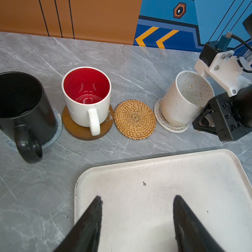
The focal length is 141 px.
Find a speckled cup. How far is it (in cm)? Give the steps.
Location: (183, 103)
Edges: (170, 86), (200, 112)
Apparent size = sqrt((200 - 170)**2 + (112 - 86)**2) = 40 px
Physical size ~ 7.7 cm
Distance from the camera = focal length * physical size / apparent size = 141 * 7.7 / 40 = 27.1 cm
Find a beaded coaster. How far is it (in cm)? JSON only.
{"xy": [173, 129], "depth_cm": 35.9}
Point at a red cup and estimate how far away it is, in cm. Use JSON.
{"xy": [87, 95], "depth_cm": 30.6}
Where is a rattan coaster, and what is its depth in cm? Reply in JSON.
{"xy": [134, 118], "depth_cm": 35.0}
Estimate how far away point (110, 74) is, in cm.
40.8
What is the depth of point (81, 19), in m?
0.427
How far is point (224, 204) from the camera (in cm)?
30.6
